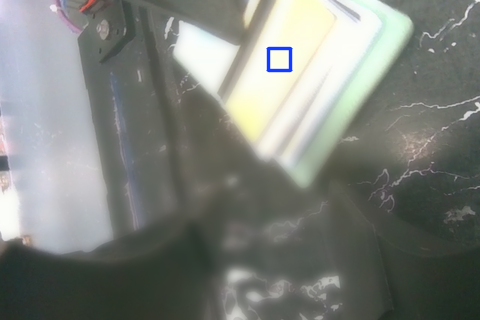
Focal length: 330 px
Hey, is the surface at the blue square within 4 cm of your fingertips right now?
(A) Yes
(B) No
B
